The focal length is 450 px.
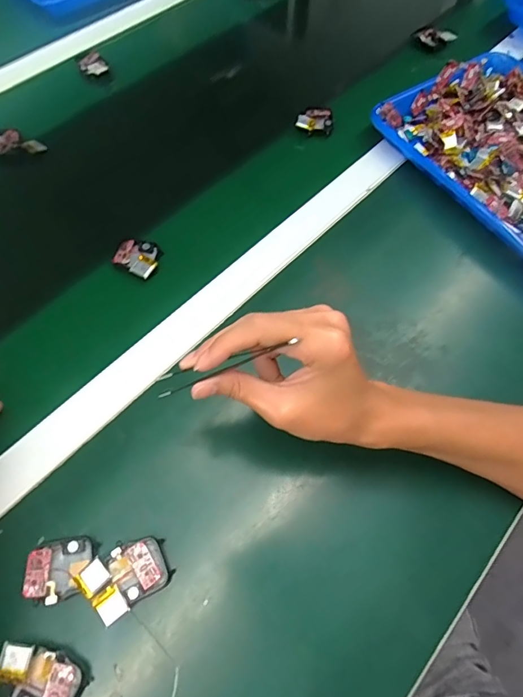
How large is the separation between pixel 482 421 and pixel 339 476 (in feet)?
0.38

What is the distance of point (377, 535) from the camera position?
0.35 metres

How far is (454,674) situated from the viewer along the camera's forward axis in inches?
18.78

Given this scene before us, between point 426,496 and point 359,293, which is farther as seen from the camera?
point 359,293

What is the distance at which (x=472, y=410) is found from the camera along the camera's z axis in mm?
336

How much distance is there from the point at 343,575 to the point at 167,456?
16.5 cm

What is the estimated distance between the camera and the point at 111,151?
1004 millimetres

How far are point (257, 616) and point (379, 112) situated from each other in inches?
20.85

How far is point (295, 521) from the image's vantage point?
35.0 centimetres

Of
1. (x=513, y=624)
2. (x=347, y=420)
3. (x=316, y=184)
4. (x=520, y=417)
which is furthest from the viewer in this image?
(x=513, y=624)

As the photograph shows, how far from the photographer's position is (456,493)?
0.37 metres

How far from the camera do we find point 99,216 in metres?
1.09

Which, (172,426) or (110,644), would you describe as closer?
(110,644)

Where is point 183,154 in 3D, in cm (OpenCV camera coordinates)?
(-19.5, -48.6, 111.8)

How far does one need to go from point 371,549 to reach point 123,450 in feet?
0.70

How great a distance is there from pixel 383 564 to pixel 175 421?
199 millimetres

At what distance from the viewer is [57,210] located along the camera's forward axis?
1.06 metres

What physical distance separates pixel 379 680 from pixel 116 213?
3.475ft

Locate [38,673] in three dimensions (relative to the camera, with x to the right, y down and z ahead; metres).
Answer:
(-0.146, 0.213, 0.292)

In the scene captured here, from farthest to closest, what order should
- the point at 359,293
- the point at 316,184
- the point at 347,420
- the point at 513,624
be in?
the point at 513,624 > the point at 316,184 > the point at 359,293 > the point at 347,420

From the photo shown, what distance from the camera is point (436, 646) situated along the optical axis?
314 millimetres

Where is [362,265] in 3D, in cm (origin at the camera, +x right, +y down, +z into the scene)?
(10.8, -8.9, 47.4)

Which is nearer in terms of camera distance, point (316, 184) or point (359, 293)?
point (359, 293)
